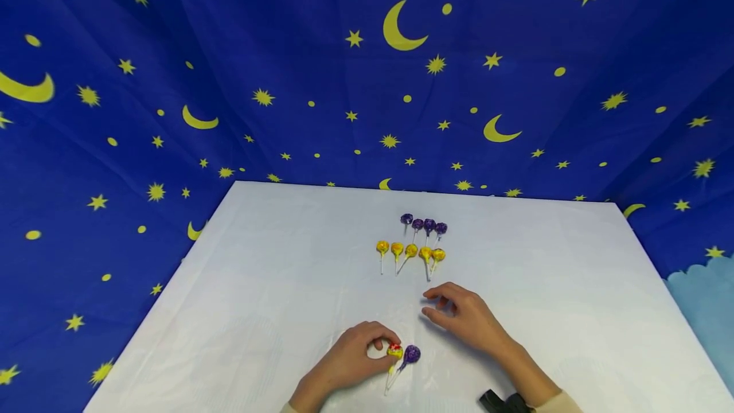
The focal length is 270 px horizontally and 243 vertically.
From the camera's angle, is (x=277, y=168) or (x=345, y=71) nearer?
(x=345, y=71)

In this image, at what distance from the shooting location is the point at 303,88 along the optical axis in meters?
0.506

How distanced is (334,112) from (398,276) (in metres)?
0.394

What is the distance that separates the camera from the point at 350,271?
1.894 ft

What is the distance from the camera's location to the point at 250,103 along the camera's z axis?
533mm

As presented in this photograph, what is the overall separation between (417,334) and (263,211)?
0.480 m

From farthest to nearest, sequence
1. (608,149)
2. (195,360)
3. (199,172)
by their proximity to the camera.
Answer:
(199,172)
(608,149)
(195,360)

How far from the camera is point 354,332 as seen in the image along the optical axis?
17.18 inches

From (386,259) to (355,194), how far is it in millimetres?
235

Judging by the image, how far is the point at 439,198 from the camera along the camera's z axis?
27.91 inches

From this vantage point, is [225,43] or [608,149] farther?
[608,149]

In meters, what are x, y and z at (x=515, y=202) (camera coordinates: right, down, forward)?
(0.366, -0.011, 0.679)

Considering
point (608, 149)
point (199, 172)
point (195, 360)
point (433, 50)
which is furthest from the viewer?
point (199, 172)

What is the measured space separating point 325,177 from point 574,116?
0.547 meters

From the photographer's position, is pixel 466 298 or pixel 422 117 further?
pixel 422 117

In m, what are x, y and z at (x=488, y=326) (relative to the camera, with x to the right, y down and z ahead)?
(0.182, 0.203, 0.411)

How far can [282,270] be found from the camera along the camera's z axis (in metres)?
0.588

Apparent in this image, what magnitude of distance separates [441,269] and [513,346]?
0.193m

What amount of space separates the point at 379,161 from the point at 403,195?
0.447 feet

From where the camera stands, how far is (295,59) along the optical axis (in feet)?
1.506

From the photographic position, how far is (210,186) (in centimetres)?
69.1

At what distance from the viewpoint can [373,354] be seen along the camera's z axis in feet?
1.549

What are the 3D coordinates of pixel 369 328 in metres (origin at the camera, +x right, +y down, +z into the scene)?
(0.001, 0.223, 0.446)
